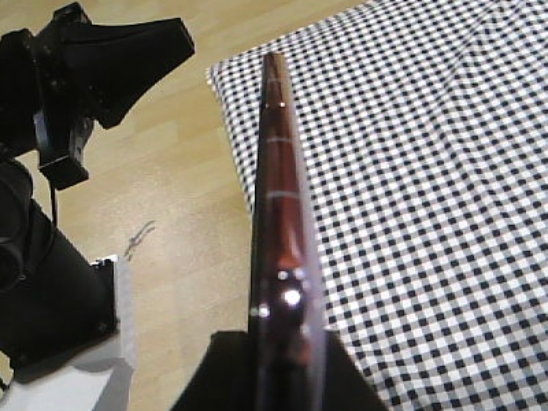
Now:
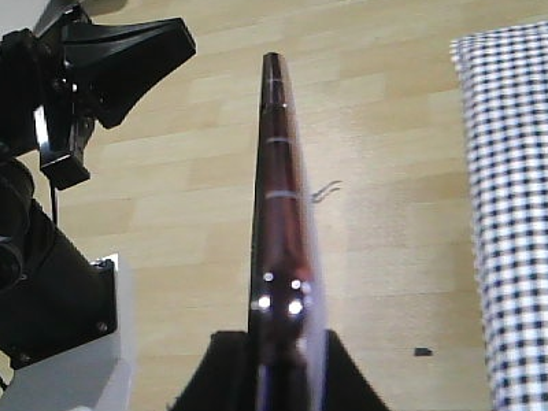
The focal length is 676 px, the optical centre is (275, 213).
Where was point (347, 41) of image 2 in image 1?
hidden
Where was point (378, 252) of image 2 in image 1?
[200, 273]
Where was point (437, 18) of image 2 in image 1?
[211, 64]
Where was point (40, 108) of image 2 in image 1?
moved
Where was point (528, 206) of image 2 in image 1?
hidden
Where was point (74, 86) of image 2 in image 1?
moved
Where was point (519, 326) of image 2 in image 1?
hidden
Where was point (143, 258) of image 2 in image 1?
out of view
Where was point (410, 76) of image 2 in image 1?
[197, 116]
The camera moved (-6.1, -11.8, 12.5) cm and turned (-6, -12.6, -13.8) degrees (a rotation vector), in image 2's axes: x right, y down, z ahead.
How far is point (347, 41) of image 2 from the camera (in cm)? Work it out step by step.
Match in image 1: hidden, so can't triangulate
Estimated depth ~ 206.5 cm
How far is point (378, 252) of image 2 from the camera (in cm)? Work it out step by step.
Match in image 1: (200, 273)
Lens distortion: small
Corrected for the turn = (200, 273) rotated by (6, 12.6, 13.8) degrees = (344, 201)
Parallax in y = 201 - 252 = -51 px
Pixels from centre = 201 - 213 = -12 px
Depth = (focal length * move down - pixels from centre * move ahead) / parallax = (676 * (-11.8) - (-12) * 12.5) / (-51) = (-7976.8 - (-150)) / (-51) = -7826.8 / (-51) = 153.5 cm
